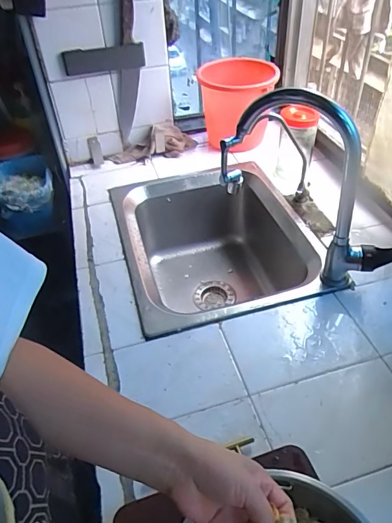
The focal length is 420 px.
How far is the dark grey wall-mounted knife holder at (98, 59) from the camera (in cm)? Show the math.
Opposite edges: (63, 64), (144, 55)
Real size: about 19.7 cm
Size in pixels = sqrt((144 - 63)^2 + (64 - 55)^2) = 81 px
Distance = focal length * real size / size in pixels = 420 * 19.7 / 81 = 102.1 cm
